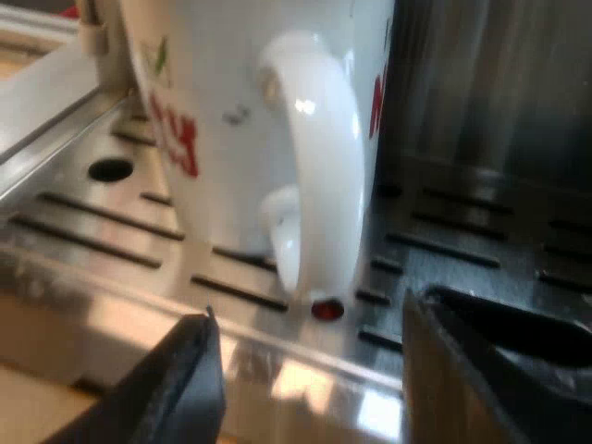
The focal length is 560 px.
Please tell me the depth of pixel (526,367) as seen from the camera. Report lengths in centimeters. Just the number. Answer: 17.4
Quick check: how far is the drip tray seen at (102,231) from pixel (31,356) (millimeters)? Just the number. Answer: 51
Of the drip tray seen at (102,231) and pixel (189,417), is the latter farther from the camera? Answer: No
